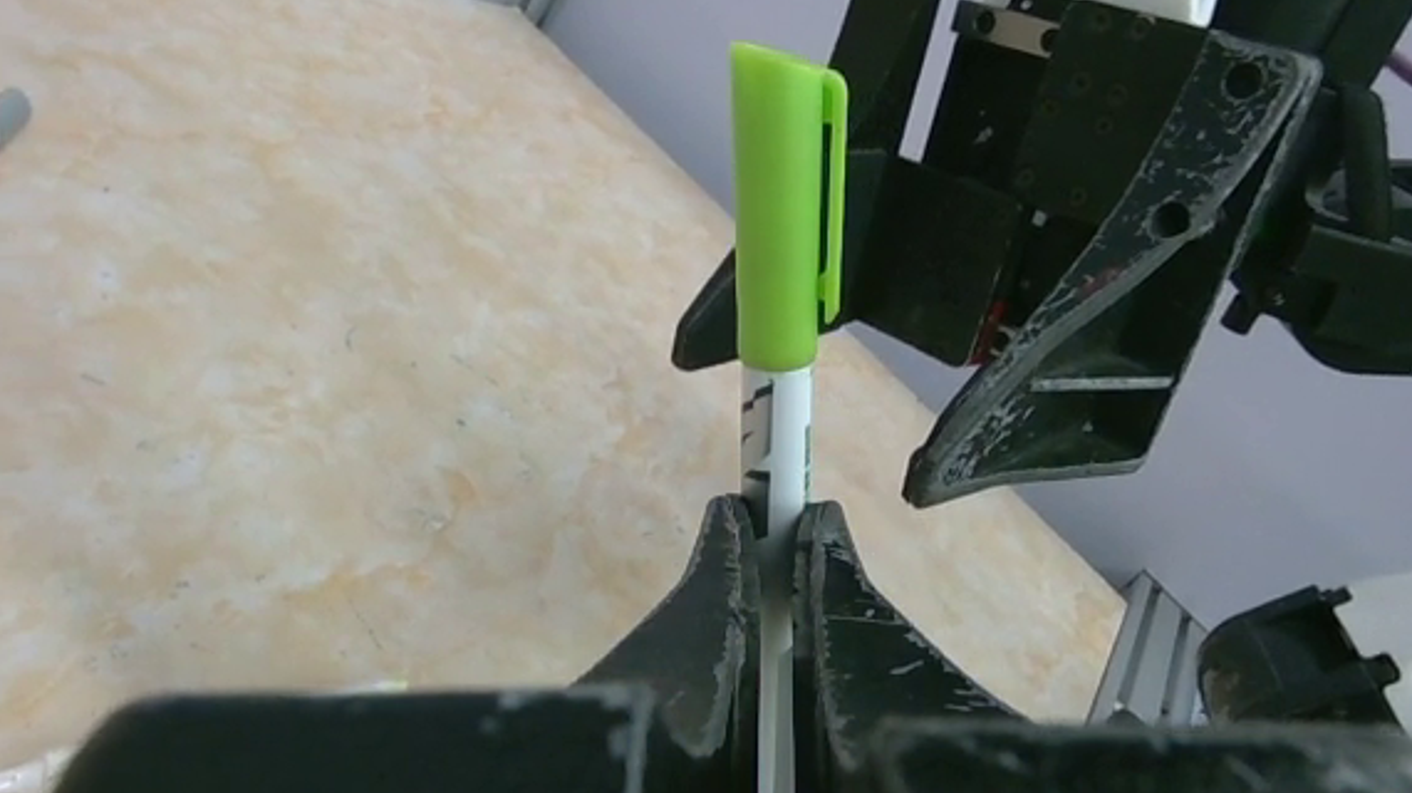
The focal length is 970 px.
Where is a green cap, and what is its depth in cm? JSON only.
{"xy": [791, 100], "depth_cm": 11.5}
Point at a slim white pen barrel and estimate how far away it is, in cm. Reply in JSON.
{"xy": [779, 397], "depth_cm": 13.1}
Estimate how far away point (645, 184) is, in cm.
73.1
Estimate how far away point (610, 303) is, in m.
0.566
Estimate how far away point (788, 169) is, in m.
0.118
